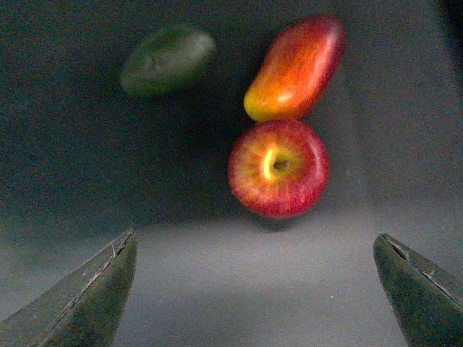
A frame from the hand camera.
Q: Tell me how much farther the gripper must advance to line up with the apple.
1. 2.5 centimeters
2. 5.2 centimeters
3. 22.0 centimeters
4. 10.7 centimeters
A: 4
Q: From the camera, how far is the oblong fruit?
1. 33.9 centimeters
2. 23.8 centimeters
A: 2
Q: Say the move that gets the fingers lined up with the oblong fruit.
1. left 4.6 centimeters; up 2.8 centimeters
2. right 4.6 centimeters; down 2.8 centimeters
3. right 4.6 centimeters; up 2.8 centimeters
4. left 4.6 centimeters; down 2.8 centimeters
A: 3
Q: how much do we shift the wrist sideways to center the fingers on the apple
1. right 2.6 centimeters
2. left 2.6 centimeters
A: 1
